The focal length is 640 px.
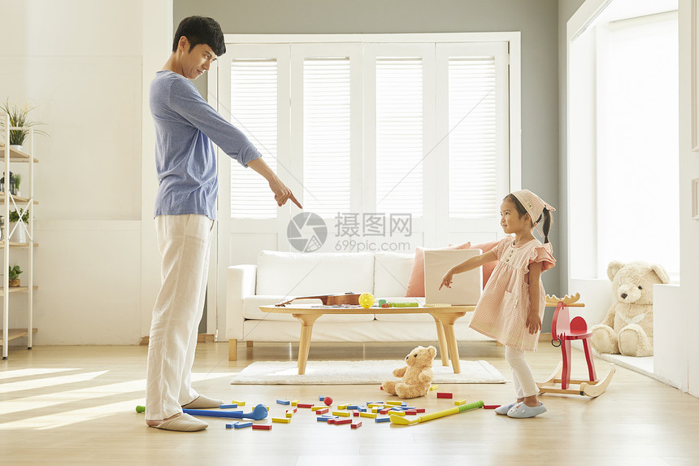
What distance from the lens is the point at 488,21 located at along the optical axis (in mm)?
4895

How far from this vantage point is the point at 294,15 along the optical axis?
16.2 ft

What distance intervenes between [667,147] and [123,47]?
159 inches

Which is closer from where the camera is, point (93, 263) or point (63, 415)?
point (63, 415)

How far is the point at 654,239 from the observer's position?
444 centimetres

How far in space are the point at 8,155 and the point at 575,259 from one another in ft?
12.7

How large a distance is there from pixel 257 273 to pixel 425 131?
1.67 m

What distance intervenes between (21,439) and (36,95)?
3455 mm

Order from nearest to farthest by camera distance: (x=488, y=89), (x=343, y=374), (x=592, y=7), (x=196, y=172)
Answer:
(x=196, y=172) → (x=343, y=374) → (x=592, y=7) → (x=488, y=89)

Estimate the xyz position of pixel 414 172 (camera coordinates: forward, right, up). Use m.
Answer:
(4.89, 0.50, 0.47)

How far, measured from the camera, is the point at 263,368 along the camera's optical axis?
350 centimetres

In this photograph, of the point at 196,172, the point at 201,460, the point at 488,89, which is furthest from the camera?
the point at 488,89

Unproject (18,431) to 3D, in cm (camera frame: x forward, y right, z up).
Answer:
(220, -114, -68)

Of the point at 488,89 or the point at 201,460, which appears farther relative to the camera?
the point at 488,89

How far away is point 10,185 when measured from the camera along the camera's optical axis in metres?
4.32

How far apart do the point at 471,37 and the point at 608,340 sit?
2.44 metres

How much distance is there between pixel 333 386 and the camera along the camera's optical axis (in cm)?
301

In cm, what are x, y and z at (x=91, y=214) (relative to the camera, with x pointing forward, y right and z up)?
(482, -195, 14)

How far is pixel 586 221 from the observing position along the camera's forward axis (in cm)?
459

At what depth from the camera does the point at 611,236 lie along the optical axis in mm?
4578

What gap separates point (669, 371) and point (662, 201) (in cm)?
180

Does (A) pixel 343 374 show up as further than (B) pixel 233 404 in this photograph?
Yes

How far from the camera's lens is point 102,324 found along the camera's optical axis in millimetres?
4695
